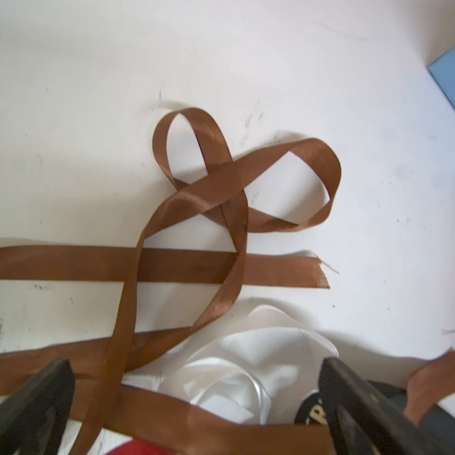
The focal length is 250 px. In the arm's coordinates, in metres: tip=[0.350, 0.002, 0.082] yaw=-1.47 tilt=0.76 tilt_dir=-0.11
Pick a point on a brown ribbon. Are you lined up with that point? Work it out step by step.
Brown ribbon: pixel (145, 414)
Spot straight below the gripper: (176, 343)
Error right in the image ≈ -0.018 m
Error up in the image ≈ -0.034 m
Image right, in the arm's axes = (cos(yaw), sin(yaw)) = (cos(-1.47), sin(-1.47)) = (0.101, -0.995)
Image up, in the arm's axes = (-sin(yaw), cos(yaw)) = (0.995, 0.101)
Move = error right · image right + error up · image up = -0.018 · (0.101, -0.995) + (-0.034) · (0.995, 0.101) = (-0.036, 0.014) m
New position = tip + move = (0.350, 0.002) + (-0.036, 0.014) = (0.314, 0.016) m
Length of the move = √((-0.036)² + 0.014²) = 0.039 m
Lined up (within 0.02 m)? 0.039 ≥ 0.02, so no
